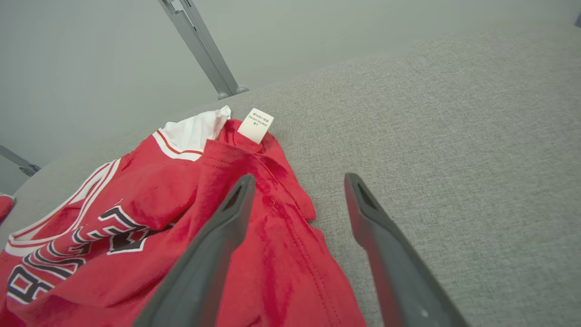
### From the camera, how far is the small white care label? Round it. Answer in a sentence.
It's about 23 cm away.

### Depth reading at the garment located at (83, 275)? Round it. Answer in a sentence.
It's about 17 cm away.

### Wider than 3.6 cm? I mean the small white care label. Return a boolean.
False

